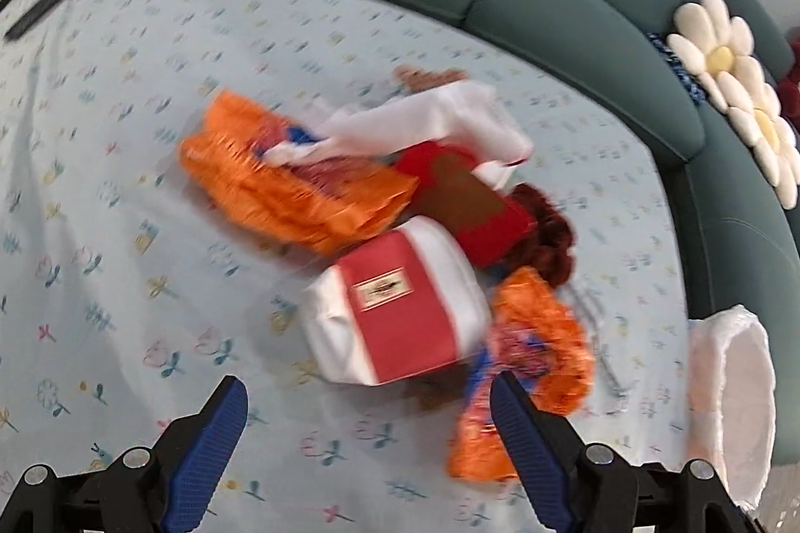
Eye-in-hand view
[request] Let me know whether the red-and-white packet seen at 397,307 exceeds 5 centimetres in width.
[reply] Yep.
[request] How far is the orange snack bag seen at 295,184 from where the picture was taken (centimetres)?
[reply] 23.6
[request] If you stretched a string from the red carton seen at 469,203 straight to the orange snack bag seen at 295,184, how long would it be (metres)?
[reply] 0.111
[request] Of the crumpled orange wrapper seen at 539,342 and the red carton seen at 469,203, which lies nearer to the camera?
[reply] crumpled orange wrapper
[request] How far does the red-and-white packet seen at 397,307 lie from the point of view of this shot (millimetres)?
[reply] 206
